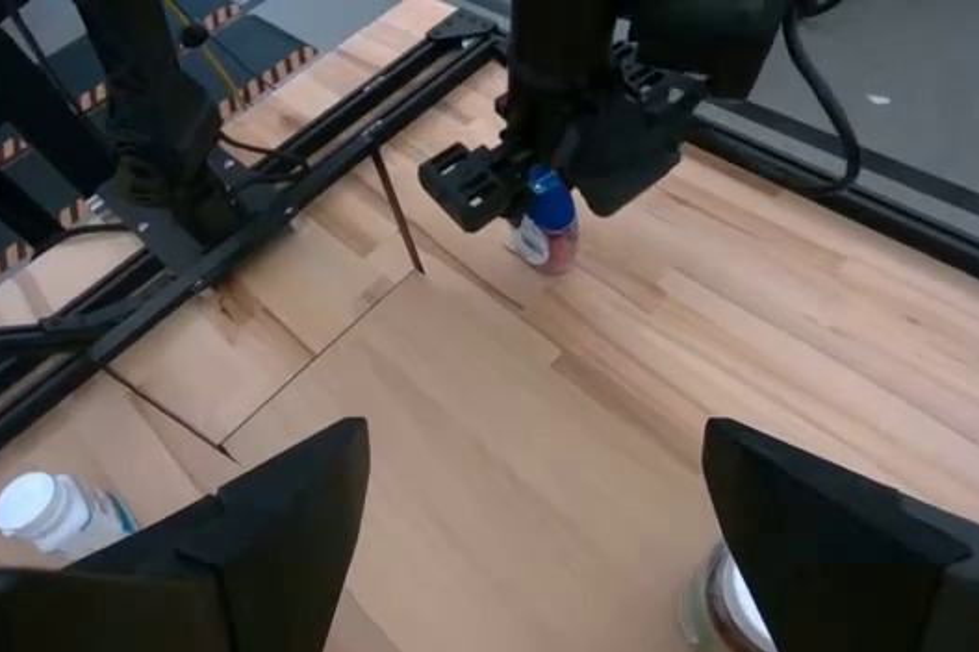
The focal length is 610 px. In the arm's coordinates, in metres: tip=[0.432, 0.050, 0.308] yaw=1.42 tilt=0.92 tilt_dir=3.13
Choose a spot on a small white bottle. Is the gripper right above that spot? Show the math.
Small white bottle: at (69, 517)
Going straight down, the gripper lands at: (598, 624)
Error right in the picture: about -0.337 m
Error up in the picture: about 0.066 m
Picture right, in the arm's axes = (cos(yaw), sin(yaw)) = (cos(1.42), sin(1.42)) = (0.150, 0.989)
Picture up, in the arm's axes = (-sin(yaw), cos(yaw)) = (-0.989, 0.150)
Move = error right * picture right + error up * picture up = -0.337 * (0.150, 0.989) + 0.066 * (-0.989, 0.150) = (-0.116, -0.323) m
New position = tip + move = (0.432, 0.050) + (-0.116, -0.323) = (0.316, -0.273) m
Distance to move = sqrt((-0.116)^2 + (-0.323)^2) = 0.343 m
Lined up (within 0.02 m)? 0.343 >= 0.02, so no
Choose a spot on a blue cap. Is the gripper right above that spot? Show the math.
Blue cap: at (551, 206)
Going straight down, the gripper lands at: (598, 624)
Error right in the picture: about -0.006 m
Error up in the picture: about 0.282 m
Picture right, in the arm's axes = (cos(yaw), sin(yaw)) = (cos(1.42), sin(1.42)) = (0.150, 0.989)
Picture up, in the arm's axes = (-sin(yaw), cos(yaw)) = (-0.989, 0.150)
Move = error right * picture right + error up * picture up = -0.006 * (0.150, 0.989) + 0.282 * (-0.989, 0.150) = (-0.280, 0.036) m
New position = tip + move = (0.432, 0.050) + (-0.280, 0.036) = (0.152, 0.086) m
Distance to move = sqrt((-0.280)^2 + 0.036^2) = 0.282 m
Lined up (within 0.02 m)? 0.282 >= 0.02, so no
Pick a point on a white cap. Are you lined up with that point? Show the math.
White cap: at (23, 501)
Going straight down, the gripper lands at: (598, 624)
Error right in the picture: about -0.355 m
Error up in the picture: about 0.073 m
Picture right, in the arm's axes = (cos(yaw), sin(yaw)) = (cos(1.42), sin(1.42)) = (0.150, 0.989)
Picture up, in the arm's axes = (-sin(yaw), cos(yaw)) = (-0.989, 0.150)
Move = error right * picture right + error up * picture up = -0.355 * (0.150, 0.989) + 0.073 * (-0.989, 0.150) = (-0.125, -0.340) m
New position = tip + move = (0.432, 0.050) + (-0.125, -0.340) = (0.307, -0.290) m
Distance to move = sqrt((-0.125)^2 + (-0.340)^2) = 0.362 m
Lined up (within 0.02 m)? 0.362 >= 0.02, so no
